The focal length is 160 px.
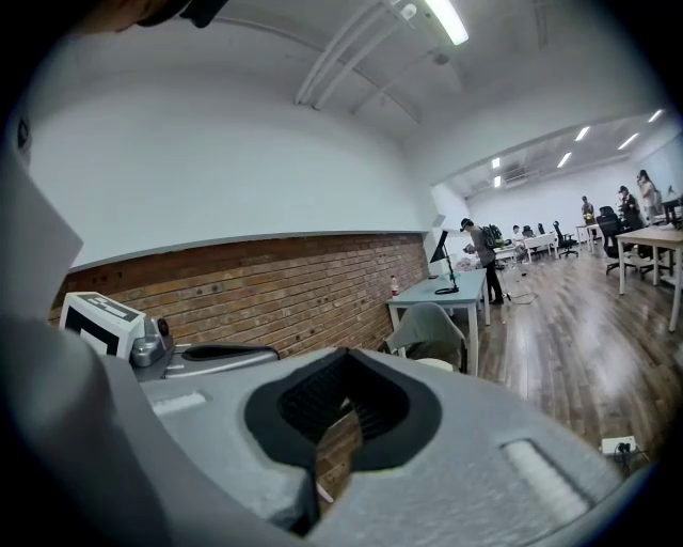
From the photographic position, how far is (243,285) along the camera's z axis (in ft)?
2.637

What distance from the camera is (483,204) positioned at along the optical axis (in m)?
4.441

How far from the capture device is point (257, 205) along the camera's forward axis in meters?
0.801

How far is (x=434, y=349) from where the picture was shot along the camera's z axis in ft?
5.249

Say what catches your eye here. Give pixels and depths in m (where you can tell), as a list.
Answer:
- cushion (437, 364)
- chair (427, 325): 0.987 m

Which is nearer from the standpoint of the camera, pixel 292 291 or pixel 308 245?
pixel 292 291

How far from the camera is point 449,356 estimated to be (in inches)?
54.84

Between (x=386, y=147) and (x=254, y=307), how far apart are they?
8.018 feet

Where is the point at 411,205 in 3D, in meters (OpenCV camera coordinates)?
(0.884, -0.840, 1.971)

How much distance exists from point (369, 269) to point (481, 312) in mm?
2077

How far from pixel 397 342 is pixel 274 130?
1.742m

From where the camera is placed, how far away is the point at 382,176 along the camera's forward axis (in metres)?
1.651

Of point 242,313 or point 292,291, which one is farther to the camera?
point 292,291

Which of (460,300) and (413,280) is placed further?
(413,280)

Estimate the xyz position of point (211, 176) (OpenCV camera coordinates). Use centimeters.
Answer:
(-71.7, -49.7, 65.1)

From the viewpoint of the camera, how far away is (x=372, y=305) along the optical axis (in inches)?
55.12

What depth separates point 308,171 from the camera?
3.426 ft

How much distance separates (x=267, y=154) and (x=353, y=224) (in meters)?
0.793
